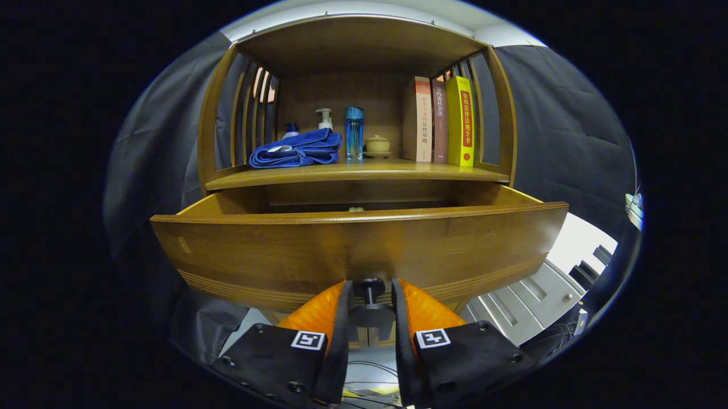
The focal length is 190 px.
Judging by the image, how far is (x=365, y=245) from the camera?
4.97 inches

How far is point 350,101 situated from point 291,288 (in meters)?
0.610

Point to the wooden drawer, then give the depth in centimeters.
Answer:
(358, 245), 12.6 centimeters

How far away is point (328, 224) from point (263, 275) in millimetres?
81

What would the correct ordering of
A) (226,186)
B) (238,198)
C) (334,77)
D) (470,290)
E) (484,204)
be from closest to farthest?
(470,290) < (226,186) < (238,198) < (484,204) < (334,77)

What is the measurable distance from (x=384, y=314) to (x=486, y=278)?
0.126 metres

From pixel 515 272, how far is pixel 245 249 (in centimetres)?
28.2

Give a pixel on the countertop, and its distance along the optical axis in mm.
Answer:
(392, 169), 263 mm

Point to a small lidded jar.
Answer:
(377, 144)

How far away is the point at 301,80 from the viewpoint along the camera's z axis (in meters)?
0.446

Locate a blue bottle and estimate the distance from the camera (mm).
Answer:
(354, 132), 501 mm

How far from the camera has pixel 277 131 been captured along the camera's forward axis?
51.0 cm

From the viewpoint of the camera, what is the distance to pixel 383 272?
0.136m

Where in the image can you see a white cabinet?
(529, 301)

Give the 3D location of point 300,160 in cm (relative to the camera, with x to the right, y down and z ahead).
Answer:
(-12.9, -11.2, 32.3)

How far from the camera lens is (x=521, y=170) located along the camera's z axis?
0.900 meters

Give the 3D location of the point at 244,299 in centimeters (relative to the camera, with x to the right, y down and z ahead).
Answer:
(-12.6, 10.2, 13.7)

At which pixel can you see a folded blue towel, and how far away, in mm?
[296, 151], 320 mm

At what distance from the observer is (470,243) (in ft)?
0.447

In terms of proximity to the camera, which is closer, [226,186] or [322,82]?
[226,186]

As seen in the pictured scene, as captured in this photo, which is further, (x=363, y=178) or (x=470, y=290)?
(x=363, y=178)

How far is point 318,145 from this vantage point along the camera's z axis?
343 mm

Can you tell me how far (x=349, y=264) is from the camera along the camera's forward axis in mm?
131
